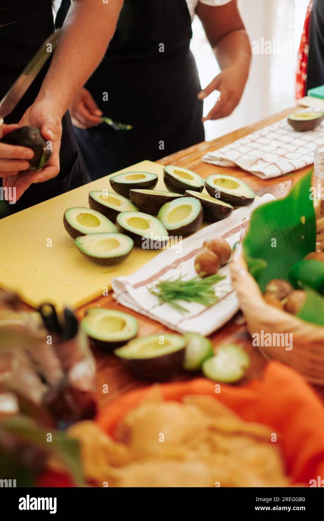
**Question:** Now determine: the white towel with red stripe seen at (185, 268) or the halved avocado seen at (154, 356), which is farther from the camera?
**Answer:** the white towel with red stripe

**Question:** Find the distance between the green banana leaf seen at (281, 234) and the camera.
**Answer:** 1.32 m

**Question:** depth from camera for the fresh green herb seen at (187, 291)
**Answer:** 1.35 m

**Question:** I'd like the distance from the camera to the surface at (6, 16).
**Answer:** 1.77 m

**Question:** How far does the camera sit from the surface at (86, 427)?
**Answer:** 1.02 m

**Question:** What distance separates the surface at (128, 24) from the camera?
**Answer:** 2.09 m

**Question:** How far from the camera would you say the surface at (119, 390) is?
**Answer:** 1.20 m

